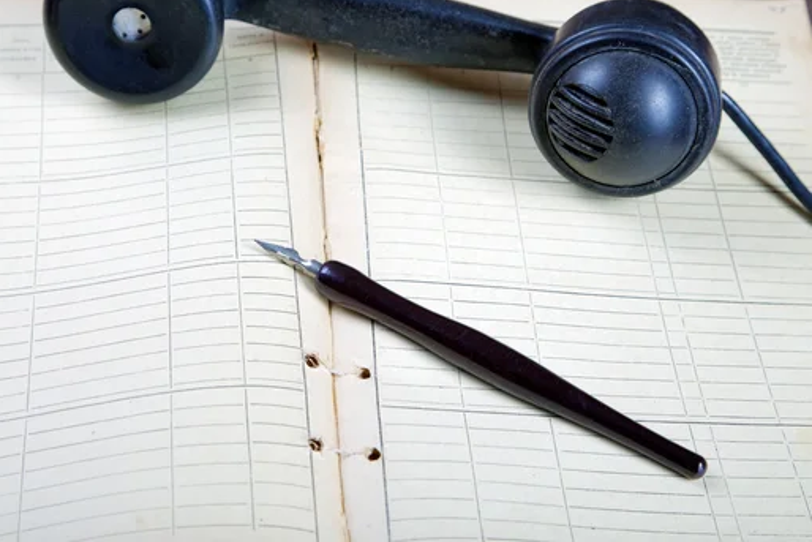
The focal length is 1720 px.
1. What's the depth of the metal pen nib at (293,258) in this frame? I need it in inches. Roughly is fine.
The depth is 22 inches.
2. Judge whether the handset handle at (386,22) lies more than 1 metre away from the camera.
no
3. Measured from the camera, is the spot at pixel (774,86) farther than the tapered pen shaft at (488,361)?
yes
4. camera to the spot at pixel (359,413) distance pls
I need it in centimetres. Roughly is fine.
Around 55 centimetres.
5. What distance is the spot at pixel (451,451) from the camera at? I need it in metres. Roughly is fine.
Maybe 0.54 metres.
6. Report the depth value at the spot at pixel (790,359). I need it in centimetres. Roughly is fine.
Around 58 centimetres.
